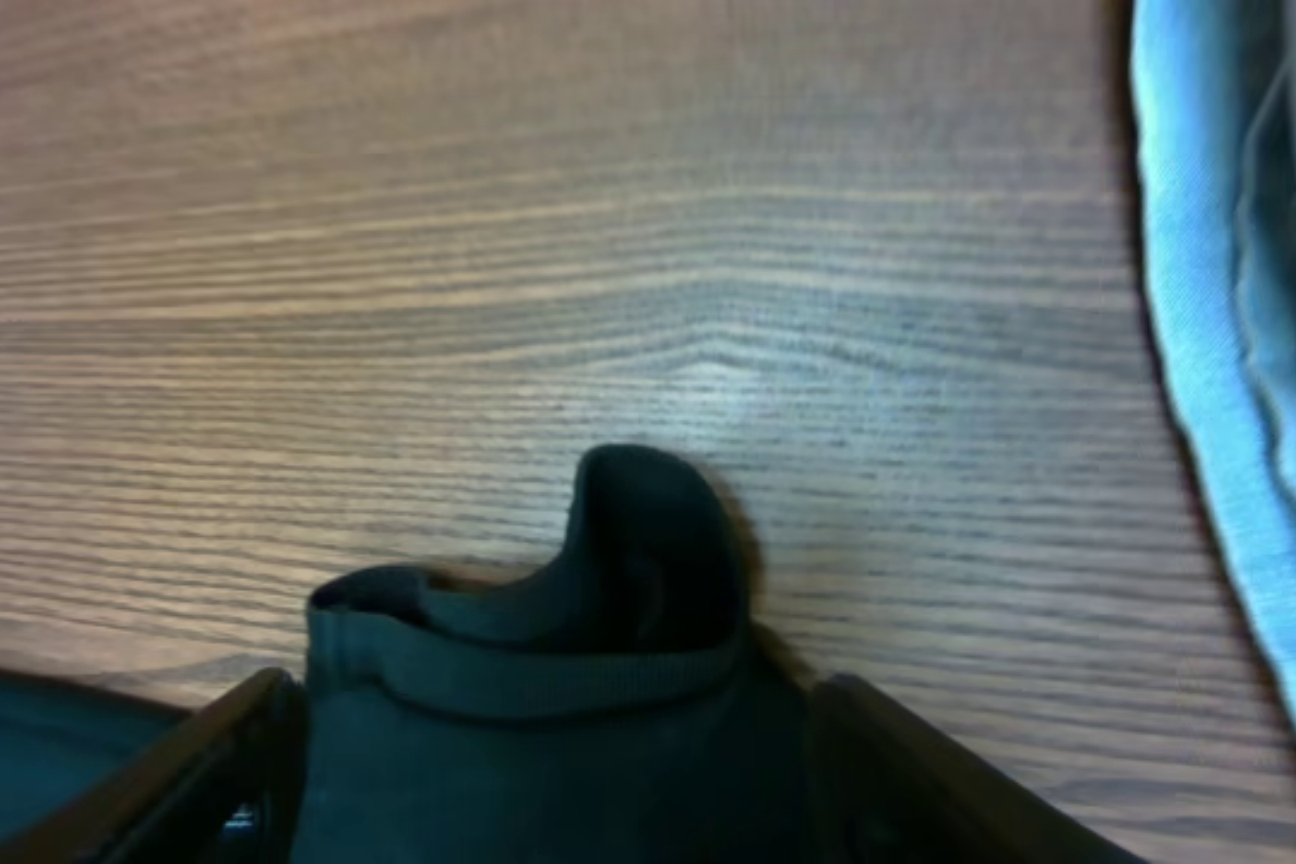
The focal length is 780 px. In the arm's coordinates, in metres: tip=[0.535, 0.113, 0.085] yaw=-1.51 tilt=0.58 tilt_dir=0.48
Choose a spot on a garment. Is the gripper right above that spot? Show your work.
Garment: pixel (558, 711)
Where the gripper would land: (651, 618)
Offset right in the image: about -0.020 m
Offset up in the image: about -0.021 m
Image right, in the arm's axes = (cos(yaw), sin(yaw)) = (cos(-1.51), sin(-1.51)) = (0.061, -0.998)
Image up, in the arm's axes = (-sin(yaw), cos(yaw)) = (0.998, 0.061)
Move = offset right * image right + offset up * image up = -0.020 * (0.061, -0.998) + (-0.021) * (0.998, 0.061) = (-0.022, 0.019) m
Goal = tip + move = (0.535, 0.113) + (-0.022, 0.019) = (0.513, 0.132) m
Distance to move = sqrt((-0.022)^2 + 0.019^2) = 0.029 m
Lined up (within 0.02 m)? 0.029 >= 0.02, so no
